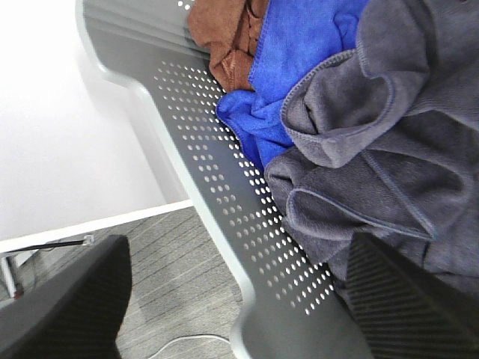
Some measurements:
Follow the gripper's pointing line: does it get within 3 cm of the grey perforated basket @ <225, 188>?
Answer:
Nope.
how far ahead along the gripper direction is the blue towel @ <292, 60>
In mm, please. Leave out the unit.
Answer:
247
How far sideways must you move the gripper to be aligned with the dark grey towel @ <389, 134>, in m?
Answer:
0.112 to the right
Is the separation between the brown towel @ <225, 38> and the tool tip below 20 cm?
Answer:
Nope.
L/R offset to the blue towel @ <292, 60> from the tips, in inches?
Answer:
2.1 to the right
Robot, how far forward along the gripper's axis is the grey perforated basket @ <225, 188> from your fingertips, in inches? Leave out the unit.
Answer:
7.0
